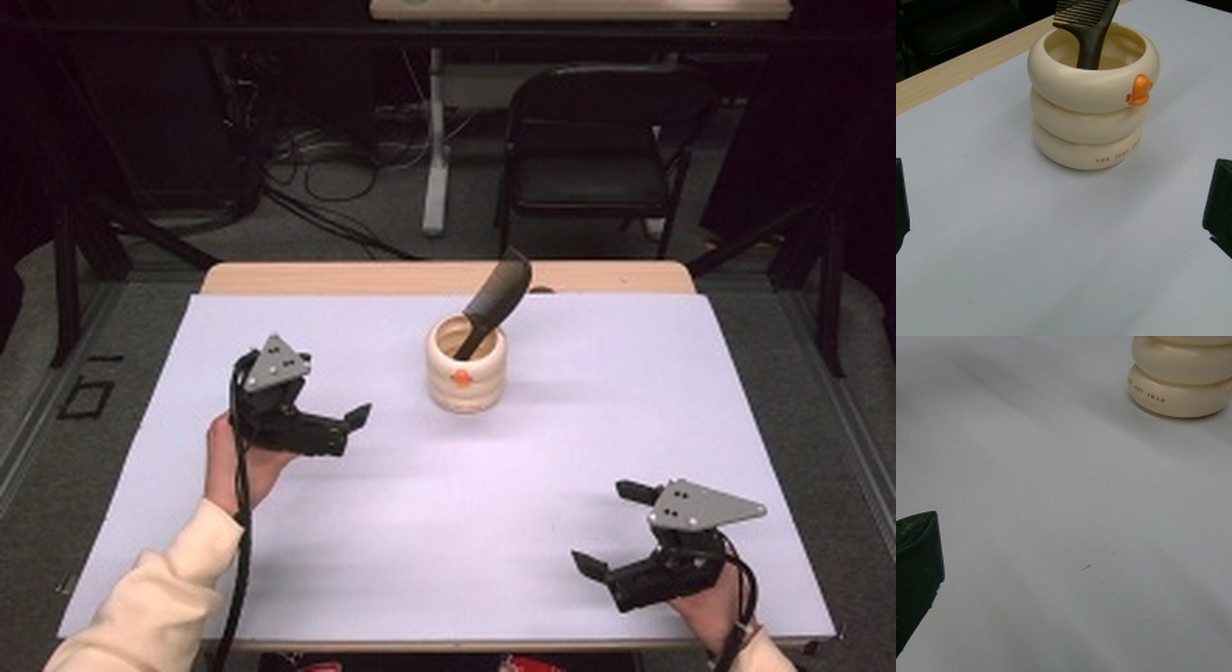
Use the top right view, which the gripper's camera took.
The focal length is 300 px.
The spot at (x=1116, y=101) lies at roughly 22.0 cm from the camera.
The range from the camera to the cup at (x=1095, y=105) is 22.1 cm.
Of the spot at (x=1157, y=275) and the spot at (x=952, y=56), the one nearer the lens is the spot at (x=1157, y=275).
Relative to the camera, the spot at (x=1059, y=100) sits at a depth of 22.6 cm.
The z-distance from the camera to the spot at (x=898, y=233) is 8.2 cm.
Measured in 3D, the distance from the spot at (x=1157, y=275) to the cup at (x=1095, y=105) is 12.8 cm.
